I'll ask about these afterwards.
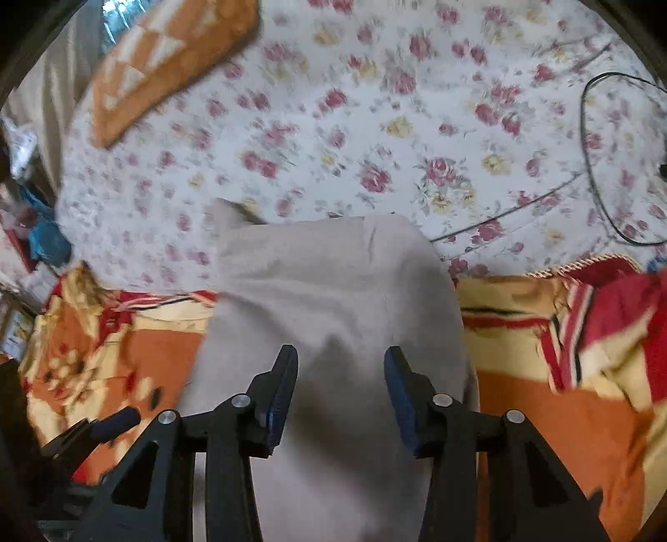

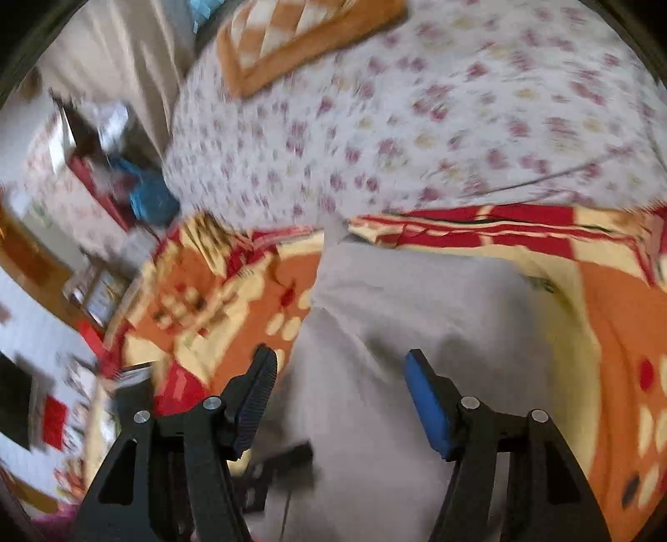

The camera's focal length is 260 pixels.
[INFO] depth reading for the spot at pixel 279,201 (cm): 48.6
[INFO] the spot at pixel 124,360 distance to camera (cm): 45.6
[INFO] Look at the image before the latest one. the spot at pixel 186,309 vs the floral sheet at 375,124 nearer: floral sheet at 375,124
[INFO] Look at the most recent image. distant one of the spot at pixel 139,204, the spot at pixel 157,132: spot at pixel 139,204
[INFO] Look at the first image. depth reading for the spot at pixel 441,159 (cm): 20.1
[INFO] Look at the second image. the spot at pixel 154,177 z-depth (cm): 85.0
